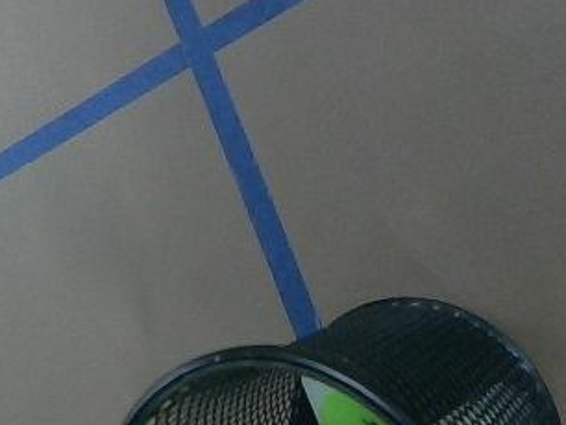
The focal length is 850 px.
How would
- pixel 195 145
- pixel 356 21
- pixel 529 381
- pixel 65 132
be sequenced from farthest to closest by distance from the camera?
1. pixel 65 132
2. pixel 195 145
3. pixel 356 21
4. pixel 529 381

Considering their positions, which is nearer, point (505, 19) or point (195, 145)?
point (505, 19)

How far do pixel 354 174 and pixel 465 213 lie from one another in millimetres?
36

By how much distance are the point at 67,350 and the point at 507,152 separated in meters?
0.177

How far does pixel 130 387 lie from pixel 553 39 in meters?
0.185

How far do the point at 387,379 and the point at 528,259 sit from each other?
83mm

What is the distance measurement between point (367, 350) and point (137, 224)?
5.21 inches

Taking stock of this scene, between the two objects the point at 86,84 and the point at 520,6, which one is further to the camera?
the point at 86,84

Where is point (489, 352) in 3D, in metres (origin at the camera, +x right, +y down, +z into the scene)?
(0.055, 0.037, 0.236)

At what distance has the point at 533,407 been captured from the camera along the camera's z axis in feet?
0.768

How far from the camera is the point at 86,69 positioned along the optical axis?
1.023 feet

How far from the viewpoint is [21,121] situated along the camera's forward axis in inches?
12.88

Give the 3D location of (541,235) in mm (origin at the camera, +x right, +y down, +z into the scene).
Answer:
(72, 6, 245)

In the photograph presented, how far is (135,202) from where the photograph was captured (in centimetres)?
30.5

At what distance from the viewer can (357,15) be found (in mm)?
264

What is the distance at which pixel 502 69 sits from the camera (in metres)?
0.246

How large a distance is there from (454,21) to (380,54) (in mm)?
24

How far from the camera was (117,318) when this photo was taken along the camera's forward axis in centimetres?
31.1

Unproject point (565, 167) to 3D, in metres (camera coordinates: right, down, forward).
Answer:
(0.078, -0.013, 0.241)

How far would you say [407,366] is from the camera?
0.195m

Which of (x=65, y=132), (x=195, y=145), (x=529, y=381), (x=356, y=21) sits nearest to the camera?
(x=529, y=381)

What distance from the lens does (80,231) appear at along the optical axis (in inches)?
12.47
